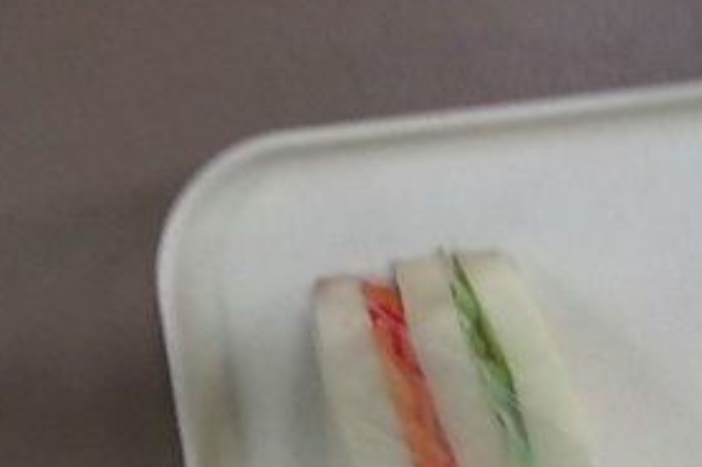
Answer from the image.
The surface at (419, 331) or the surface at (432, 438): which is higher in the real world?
The surface at (432, 438) is higher.

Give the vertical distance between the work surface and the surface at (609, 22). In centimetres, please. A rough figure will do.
Its height is 0 cm.

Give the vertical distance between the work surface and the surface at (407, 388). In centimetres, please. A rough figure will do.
Its height is 4 cm.

